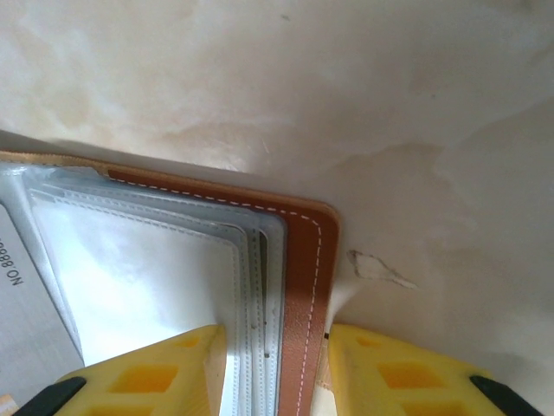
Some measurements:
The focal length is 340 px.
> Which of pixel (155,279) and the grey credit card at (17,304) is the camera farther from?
The grey credit card at (17,304).
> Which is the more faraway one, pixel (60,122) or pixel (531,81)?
Pixel (60,122).
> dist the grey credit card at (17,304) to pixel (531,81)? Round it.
14 cm.
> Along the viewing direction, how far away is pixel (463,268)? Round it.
7 cm.
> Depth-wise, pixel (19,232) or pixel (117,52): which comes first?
Pixel (117,52).
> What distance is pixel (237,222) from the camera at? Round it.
8 cm.
